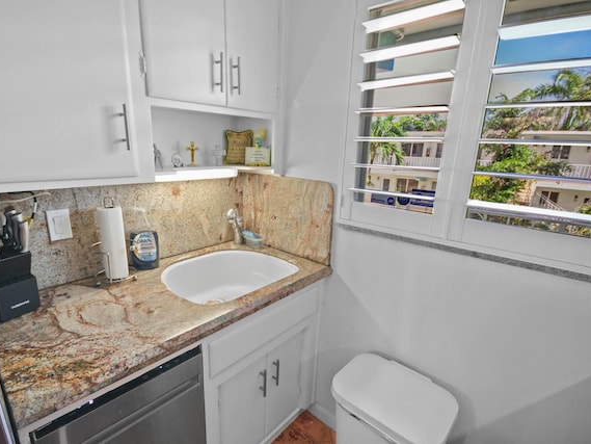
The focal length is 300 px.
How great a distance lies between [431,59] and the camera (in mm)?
1118

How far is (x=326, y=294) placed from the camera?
61.7 inches

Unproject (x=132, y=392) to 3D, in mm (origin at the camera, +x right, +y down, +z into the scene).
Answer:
(-462, 482, 830)

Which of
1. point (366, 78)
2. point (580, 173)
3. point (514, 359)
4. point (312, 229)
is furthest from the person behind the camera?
point (312, 229)

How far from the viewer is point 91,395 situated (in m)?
0.75

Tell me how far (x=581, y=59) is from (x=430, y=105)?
0.40 metres

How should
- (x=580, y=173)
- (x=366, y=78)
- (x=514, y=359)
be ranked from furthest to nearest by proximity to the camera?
(x=366, y=78)
(x=514, y=359)
(x=580, y=173)

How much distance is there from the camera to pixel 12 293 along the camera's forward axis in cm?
92

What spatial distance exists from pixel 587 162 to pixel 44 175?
1614mm

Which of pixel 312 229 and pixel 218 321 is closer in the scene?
pixel 218 321

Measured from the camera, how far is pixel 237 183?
1795mm

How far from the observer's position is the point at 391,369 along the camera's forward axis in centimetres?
132

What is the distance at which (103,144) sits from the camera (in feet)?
3.23

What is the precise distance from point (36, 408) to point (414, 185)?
1.32m

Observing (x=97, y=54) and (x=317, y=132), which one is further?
(x=317, y=132)

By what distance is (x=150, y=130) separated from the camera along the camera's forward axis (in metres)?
1.08

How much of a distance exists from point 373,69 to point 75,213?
4.51 ft

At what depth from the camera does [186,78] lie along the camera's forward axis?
114 centimetres

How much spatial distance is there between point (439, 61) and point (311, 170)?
679mm

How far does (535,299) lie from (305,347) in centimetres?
100

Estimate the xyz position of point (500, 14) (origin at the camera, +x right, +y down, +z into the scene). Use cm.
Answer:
(64, -65, 96)

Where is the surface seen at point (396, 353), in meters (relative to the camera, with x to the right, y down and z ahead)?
(0.46, 0.60, 1.38)

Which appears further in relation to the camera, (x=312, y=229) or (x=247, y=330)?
(x=312, y=229)
